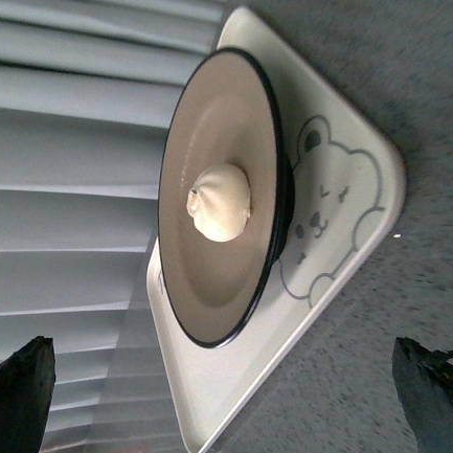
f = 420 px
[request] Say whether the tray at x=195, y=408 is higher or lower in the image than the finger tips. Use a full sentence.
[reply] In the image, the tray at x=195, y=408 appears lower than the finger tips.
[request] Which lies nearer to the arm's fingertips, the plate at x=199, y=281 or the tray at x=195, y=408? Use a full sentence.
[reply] Weighing the plate at x=199, y=281 against the tray at x=195, y=408, the one closer to the hand is the plate.
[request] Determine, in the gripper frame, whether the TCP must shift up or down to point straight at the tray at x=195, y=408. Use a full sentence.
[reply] In the gripper frame, the vertical direction toward the tray at x=195, y=408 is down.
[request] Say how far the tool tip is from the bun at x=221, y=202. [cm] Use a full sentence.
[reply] The gap between the jaw tips and the bun at x=221, y=202 is about 21.4cm.
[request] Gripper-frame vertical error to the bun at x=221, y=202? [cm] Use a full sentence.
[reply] In the gripper frame, the vertical correction needed to align with the bun at x=221, y=202 is 4.9cm down.
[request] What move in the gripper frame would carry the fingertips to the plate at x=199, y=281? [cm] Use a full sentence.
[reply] The fingertips will meet the plate at x=199, y=281 after a gripper-frame move of 0.9cm to the right, 13.7cm down and 23.6cm forward.
